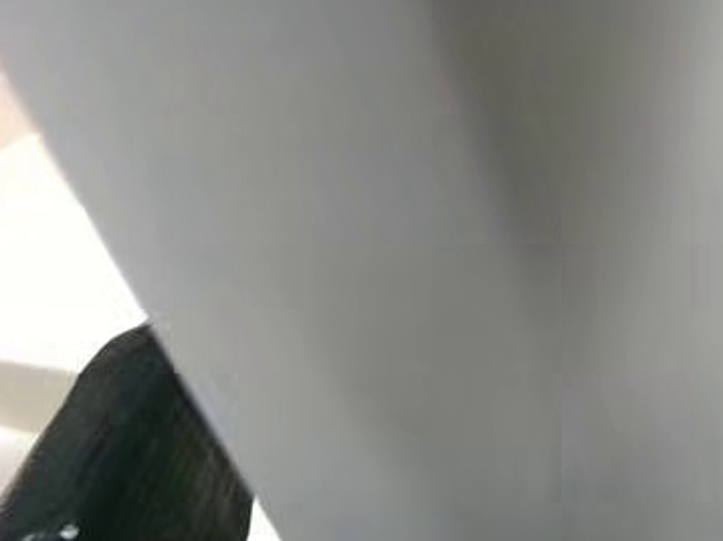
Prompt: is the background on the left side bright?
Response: yes, it's very bright and mostly white there.

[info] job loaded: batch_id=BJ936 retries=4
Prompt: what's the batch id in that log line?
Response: the batch id is BJ936.

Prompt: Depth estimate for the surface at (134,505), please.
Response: Roughly 66 millimeters from the viewpoint.

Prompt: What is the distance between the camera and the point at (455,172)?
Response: 63 millimeters from the camera.

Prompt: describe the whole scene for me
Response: a plain, blurry grey surface fills most of the view, with a slanted edge on its left side. past that edge there's a dark, rounded shape at the lower left, and the background behind it is very bright.

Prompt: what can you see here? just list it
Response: big grey surface, dark object, bright white background

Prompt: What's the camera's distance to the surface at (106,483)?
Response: Estimated at 65 millimeters.

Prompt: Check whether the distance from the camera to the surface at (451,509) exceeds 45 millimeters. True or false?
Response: True

